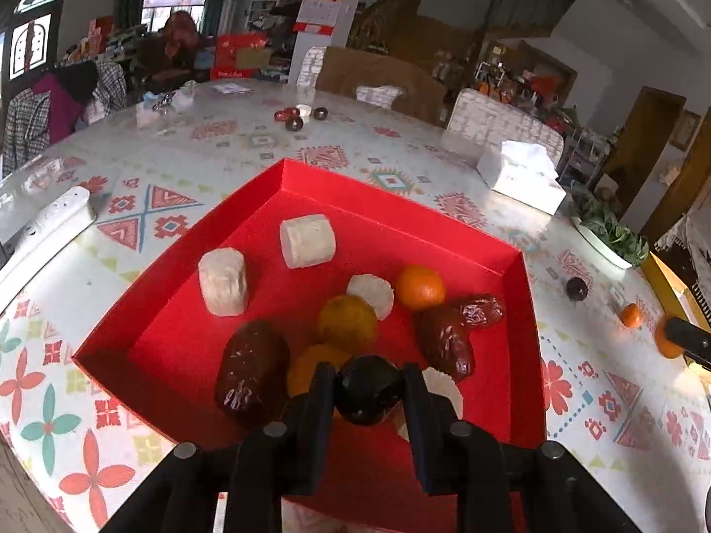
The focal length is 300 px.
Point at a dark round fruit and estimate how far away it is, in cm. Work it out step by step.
Pixel: (370, 385)
Edge pixels: (342, 366), (389, 409)
Span in pixels = √((389 − 342)² + (409 − 366)²) = 64 px
Real span ≈ 2.4 cm
Depth = focal length × real span ÷ span in pixels = 300 × 2.4 ÷ 64 = 11.2 cm
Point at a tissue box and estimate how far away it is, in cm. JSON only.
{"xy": [504, 176], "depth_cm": 40.6}
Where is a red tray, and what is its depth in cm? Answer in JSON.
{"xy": [153, 352], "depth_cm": 13.4}
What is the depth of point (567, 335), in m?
0.244
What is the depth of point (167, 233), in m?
0.200
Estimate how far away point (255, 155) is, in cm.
32.0
